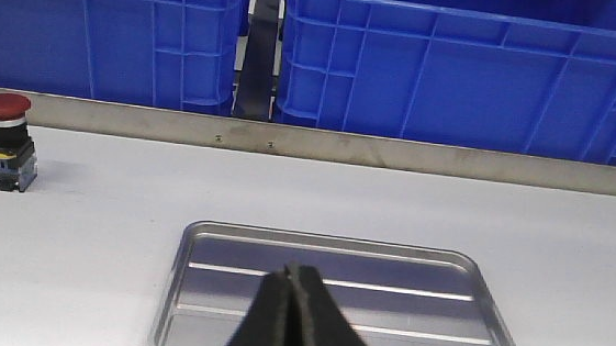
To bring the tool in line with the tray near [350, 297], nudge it right.
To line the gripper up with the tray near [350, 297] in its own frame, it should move 4.6 cm right and 15.9 cm down.
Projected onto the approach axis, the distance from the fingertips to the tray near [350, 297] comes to 23.8 cm.
